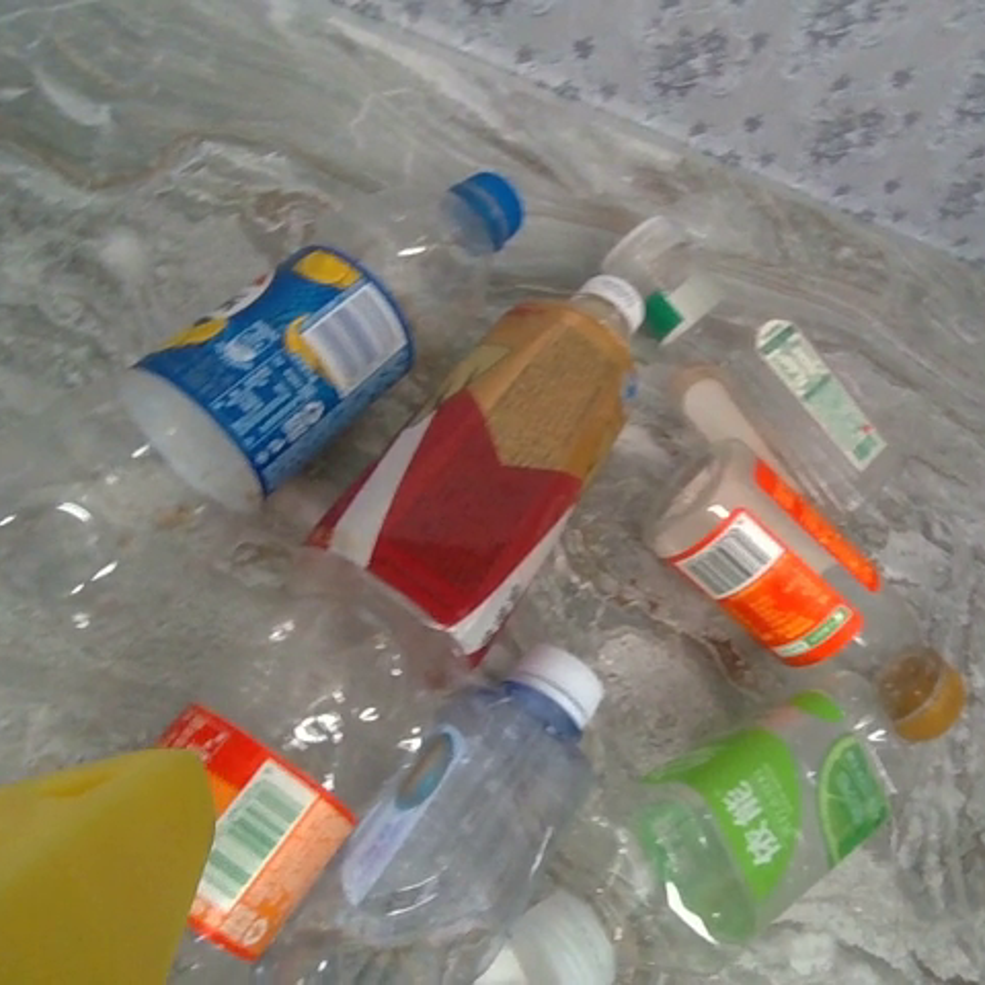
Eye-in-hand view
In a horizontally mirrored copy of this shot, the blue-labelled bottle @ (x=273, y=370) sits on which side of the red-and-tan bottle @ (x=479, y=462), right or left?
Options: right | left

right

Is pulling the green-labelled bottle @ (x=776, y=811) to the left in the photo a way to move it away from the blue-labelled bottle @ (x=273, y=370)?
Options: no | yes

no

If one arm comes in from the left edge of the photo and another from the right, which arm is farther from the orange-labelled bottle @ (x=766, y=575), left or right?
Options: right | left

left

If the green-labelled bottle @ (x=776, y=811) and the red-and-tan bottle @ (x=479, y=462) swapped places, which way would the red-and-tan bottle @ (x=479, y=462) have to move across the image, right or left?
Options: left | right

right

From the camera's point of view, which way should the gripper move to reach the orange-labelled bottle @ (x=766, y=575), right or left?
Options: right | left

right

